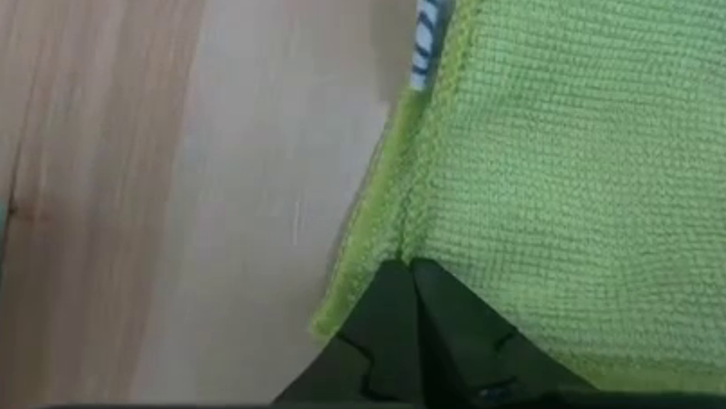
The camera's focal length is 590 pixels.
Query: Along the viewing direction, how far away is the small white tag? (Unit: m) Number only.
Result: 0.103
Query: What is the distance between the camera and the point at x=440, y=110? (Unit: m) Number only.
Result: 0.103
